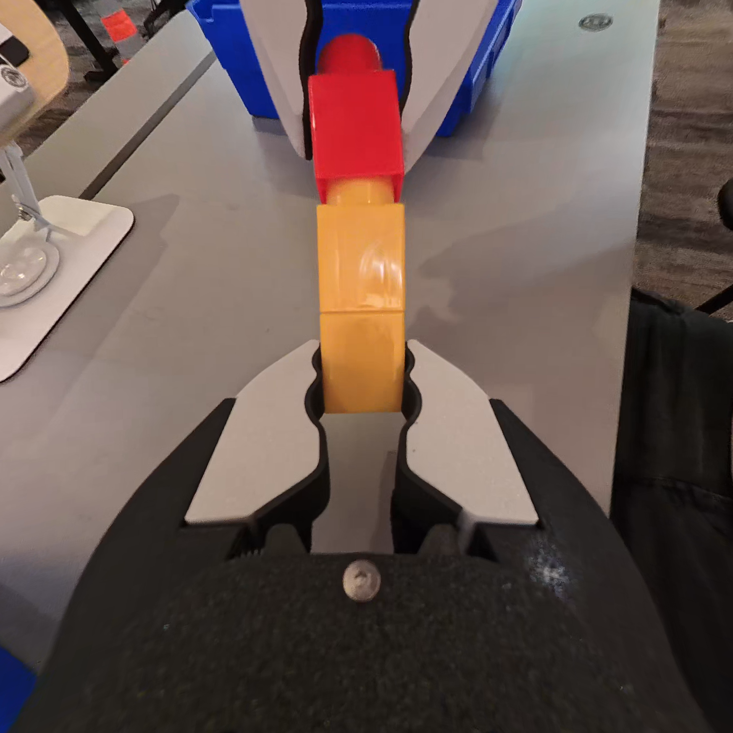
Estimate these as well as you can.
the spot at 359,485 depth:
20.6 centimeters
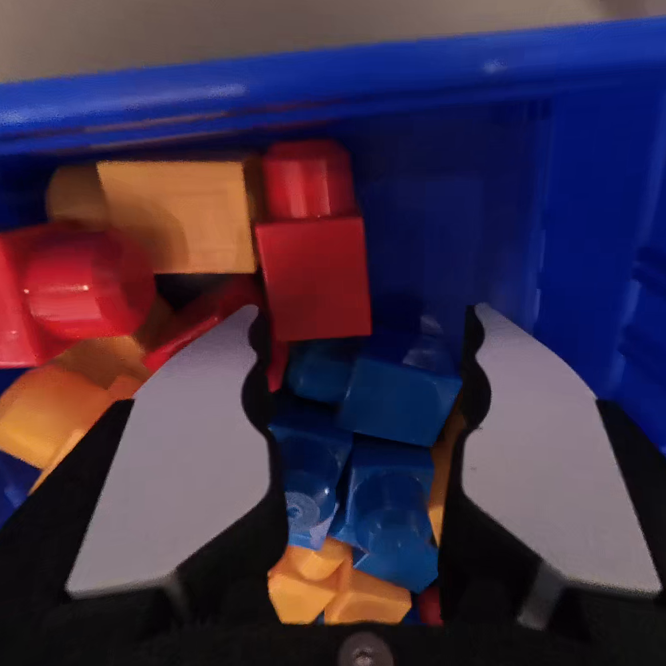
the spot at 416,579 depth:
20.4 centimeters
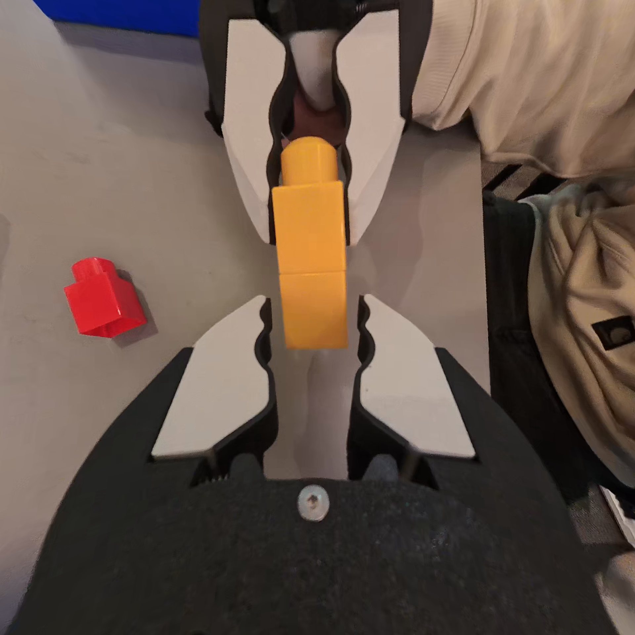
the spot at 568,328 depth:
35.0 centimeters
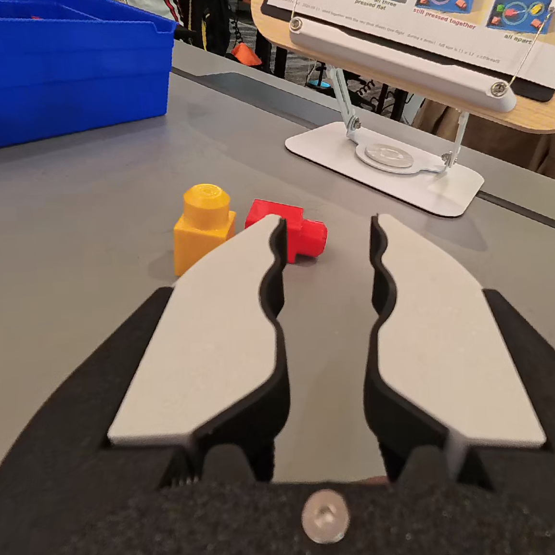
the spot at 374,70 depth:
32.9 centimeters
